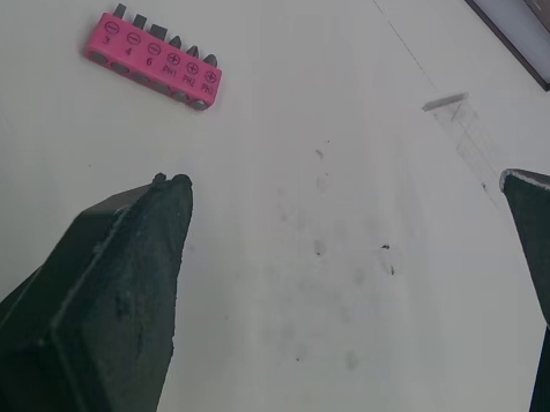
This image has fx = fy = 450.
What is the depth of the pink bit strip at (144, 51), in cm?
15.2
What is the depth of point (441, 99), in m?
0.28
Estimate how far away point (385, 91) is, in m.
0.25
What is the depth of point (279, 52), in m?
0.20
